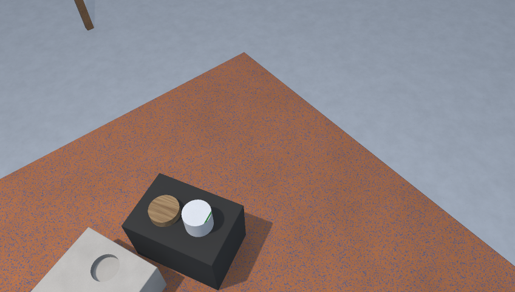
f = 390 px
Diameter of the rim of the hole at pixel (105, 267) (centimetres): 2.9
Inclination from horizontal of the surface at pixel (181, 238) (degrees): 0
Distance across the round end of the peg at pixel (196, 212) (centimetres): 3.0
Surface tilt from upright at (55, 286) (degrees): 90
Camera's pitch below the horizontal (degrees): 52
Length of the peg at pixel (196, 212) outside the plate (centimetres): 2.4
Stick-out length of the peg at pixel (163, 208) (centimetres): 1.0
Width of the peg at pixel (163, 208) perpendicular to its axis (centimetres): 3.3
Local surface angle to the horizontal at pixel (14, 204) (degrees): 0
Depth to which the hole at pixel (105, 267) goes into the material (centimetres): 0.8
